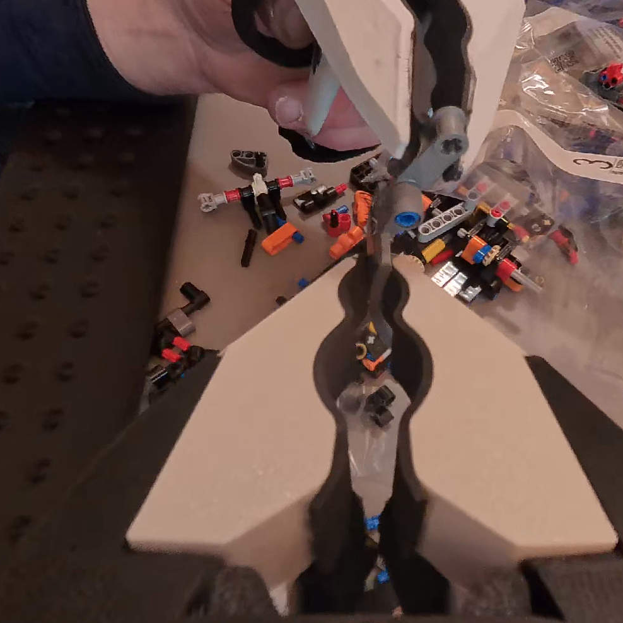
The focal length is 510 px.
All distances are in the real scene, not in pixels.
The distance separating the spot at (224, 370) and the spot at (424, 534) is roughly 44 mm.
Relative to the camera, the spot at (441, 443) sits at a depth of 76 mm.
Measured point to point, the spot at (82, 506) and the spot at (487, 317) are 244 mm apart.
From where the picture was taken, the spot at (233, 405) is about 86 mm away.
